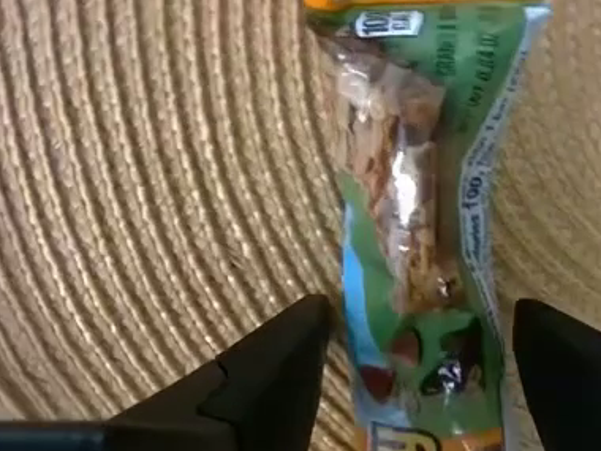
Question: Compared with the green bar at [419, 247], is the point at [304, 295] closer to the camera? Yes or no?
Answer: No

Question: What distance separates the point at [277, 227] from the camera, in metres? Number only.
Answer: 0.108

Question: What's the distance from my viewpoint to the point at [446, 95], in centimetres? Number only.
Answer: 8.2

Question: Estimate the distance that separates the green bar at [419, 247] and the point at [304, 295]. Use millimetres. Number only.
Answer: 32

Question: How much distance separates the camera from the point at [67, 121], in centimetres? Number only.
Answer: 10.6

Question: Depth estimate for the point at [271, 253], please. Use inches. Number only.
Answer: 4.3

